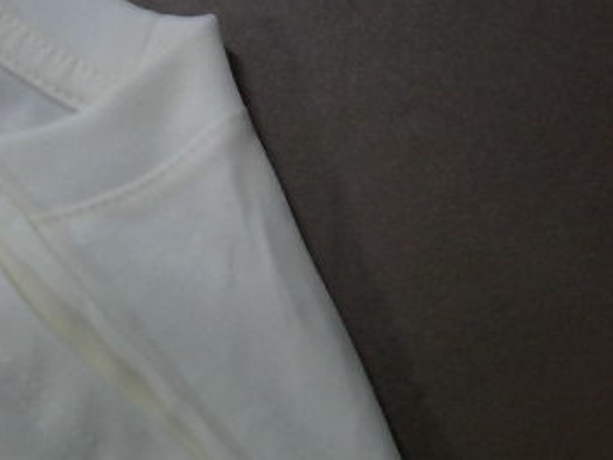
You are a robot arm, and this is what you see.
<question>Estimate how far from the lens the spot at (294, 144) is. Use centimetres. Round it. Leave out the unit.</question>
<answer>18</answer>
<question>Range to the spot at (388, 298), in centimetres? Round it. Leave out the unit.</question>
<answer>17</answer>
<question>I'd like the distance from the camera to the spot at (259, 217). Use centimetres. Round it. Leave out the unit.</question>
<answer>17</answer>
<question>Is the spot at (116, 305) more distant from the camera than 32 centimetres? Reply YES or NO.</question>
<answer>NO</answer>
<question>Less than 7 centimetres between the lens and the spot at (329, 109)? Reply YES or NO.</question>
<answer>NO</answer>
